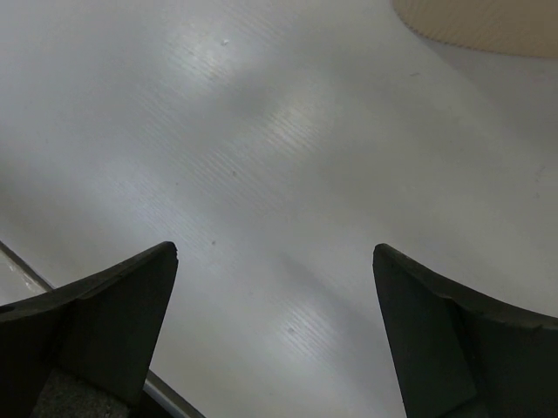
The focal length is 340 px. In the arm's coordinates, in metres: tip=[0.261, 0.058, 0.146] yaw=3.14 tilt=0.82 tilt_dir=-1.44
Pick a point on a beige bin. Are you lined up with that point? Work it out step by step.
Beige bin: pixel (504, 26)
Going straight down, the gripper lands at: (304, 221)
Gap right in the image ≈ 0.126 m
Gap up in the image ≈ 0.124 m
Image right, in the arm's axes = (cos(yaw), sin(yaw)) = (cos(3.14), sin(3.14)) = (-1.000, 0.002)
Image up, in the arm's axes = (-sin(yaw), cos(yaw)) = (-0.002, -1.000)
Move = gap right * image right + gap up * image up = 0.126 * (-1.000, 0.002) + 0.124 * (-0.002, -1.000) = (-0.126, -0.124) m
New position = tip + move = (0.261, 0.058) + (-0.126, -0.124) = (0.135, -0.066) m
Distance to move = sqrt((-0.126)^2 + (-0.124)^2) = 0.177 m
Lined up (within 0.02 m)? 0.177 >= 0.02, so no
